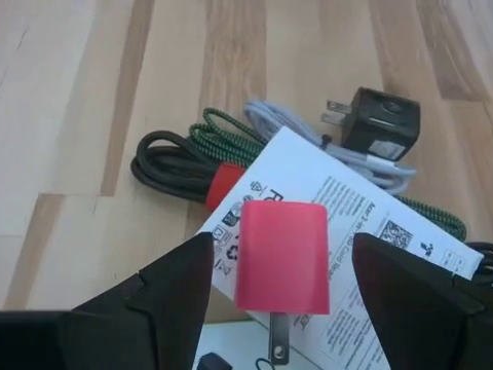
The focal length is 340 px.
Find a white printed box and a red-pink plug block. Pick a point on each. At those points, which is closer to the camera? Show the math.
White printed box: at (359, 220), depth ≈ 15.5 cm
Red-pink plug block: at (282, 258), depth ≈ 11.3 cm
Compare the depths: 11.3 < 15.5
Closer: red-pink plug block
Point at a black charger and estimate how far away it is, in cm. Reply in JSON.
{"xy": [382, 122], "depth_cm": 19.4}
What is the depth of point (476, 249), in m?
0.18
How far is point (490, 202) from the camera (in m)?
0.21
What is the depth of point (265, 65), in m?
0.25
